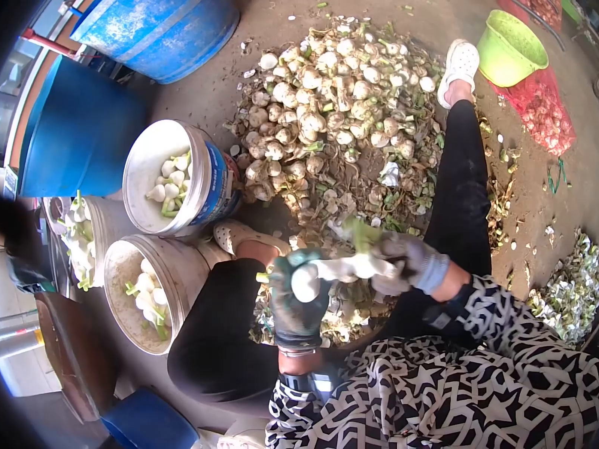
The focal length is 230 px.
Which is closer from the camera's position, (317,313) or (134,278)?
(317,313)

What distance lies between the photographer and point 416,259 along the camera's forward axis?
0.284 metres

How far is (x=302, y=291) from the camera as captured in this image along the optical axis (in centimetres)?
29.9

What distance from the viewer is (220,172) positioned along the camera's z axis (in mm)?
557

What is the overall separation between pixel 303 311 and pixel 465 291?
24.3 cm

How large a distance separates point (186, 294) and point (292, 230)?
372 millimetres

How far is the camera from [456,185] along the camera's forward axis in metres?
0.405

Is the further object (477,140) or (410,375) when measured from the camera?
(477,140)

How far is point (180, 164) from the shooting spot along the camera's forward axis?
23.92 inches

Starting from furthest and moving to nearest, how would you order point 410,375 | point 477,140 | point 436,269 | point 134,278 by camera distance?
point 134,278
point 477,140
point 436,269
point 410,375

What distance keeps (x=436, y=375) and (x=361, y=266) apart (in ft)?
0.578

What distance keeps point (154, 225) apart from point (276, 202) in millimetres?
372

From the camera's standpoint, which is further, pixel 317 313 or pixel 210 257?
pixel 210 257

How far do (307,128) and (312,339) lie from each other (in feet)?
1.577

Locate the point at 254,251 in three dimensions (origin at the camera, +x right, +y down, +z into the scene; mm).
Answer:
(-126, 75, 632)

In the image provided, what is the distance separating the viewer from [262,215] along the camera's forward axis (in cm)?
71.5

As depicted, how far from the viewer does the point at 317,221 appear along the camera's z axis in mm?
672

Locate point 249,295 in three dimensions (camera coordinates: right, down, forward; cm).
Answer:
(-12.2, 17.0, 53.1)

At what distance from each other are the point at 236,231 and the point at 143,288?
332 mm

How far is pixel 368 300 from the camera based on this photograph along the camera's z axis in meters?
0.594

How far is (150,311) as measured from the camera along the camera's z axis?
0.495 m

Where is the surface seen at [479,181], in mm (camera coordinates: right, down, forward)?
(381, -92, 375)

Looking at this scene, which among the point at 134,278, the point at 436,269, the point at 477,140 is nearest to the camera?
the point at 436,269
